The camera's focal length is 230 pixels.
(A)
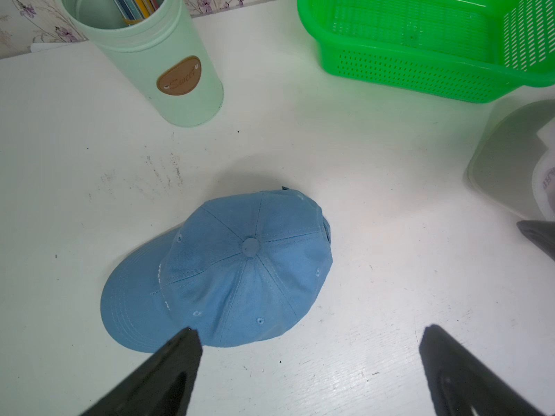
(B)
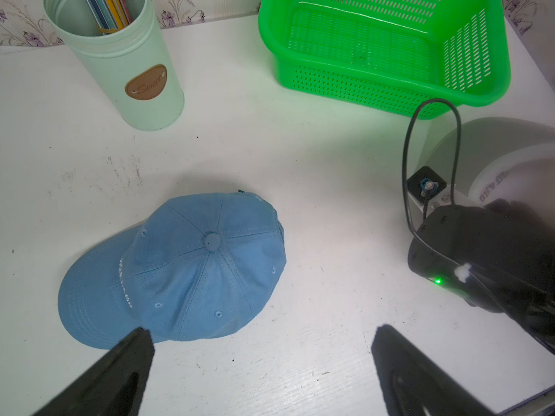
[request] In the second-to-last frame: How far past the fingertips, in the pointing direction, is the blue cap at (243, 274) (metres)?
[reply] 0.100
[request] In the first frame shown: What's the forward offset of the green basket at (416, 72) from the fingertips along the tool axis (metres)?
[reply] 0.325
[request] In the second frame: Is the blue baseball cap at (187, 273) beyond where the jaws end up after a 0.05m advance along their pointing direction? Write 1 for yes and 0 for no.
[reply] 1
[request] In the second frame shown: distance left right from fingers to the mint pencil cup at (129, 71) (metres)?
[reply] left 0.157
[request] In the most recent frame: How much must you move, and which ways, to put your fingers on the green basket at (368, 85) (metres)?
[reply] right 0.161, up 0.079, forward 0.336
